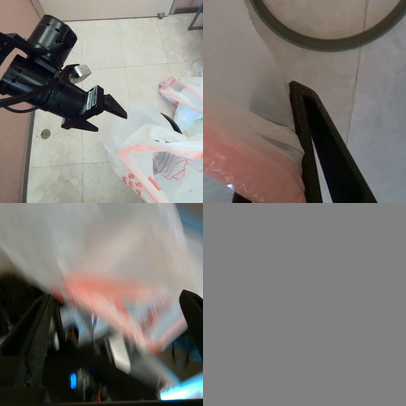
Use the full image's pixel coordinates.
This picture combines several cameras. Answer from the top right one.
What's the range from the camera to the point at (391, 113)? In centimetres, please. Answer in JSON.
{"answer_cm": 66.0}
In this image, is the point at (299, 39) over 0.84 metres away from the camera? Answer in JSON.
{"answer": false}
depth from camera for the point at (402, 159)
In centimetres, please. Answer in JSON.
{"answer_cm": 70.7}
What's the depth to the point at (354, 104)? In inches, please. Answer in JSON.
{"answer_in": 25.7}
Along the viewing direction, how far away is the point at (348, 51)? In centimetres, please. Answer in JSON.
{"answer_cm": 60.7}
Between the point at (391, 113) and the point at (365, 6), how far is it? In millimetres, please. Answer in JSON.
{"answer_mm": 193}
